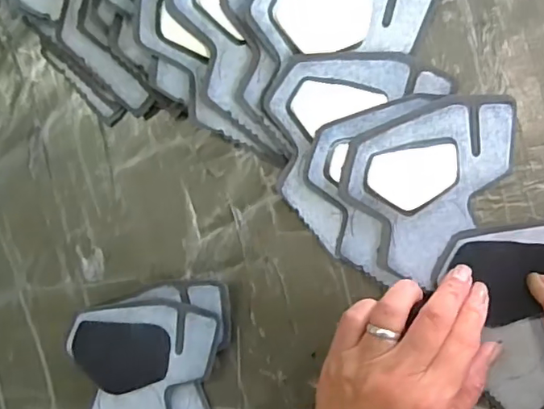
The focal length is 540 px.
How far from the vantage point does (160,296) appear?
0.36 metres

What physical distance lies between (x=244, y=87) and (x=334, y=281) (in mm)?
130

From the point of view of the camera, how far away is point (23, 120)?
1.293 feet

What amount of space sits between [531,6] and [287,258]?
213 mm

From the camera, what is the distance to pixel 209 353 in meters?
0.35

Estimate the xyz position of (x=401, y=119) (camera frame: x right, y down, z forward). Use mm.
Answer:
(78, -50, 318)

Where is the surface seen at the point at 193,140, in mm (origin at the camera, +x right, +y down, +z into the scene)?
(-49, -40, 370)

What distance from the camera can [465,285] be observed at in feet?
0.99

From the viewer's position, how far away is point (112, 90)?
14.53 inches

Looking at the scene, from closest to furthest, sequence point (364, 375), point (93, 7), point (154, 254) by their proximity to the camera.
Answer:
1. point (364, 375)
2. point (93, 7)
3. point (154, 254)

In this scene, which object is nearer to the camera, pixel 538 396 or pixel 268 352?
pixel 538 396

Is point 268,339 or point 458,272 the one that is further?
point 268,339

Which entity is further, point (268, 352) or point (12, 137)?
point (12, 137)

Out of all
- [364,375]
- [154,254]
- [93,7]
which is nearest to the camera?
[364,375]

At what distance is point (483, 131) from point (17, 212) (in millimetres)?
314

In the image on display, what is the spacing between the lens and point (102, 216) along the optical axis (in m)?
0.39

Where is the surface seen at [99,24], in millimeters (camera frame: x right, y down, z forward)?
(-96, -102, 340)

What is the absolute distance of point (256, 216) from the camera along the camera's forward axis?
0.36m

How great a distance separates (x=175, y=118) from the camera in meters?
0.37

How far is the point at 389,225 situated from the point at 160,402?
0.19 metres

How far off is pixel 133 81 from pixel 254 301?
157mm

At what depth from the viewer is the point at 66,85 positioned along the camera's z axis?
38.6cm

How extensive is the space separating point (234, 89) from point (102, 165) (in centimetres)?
11.2
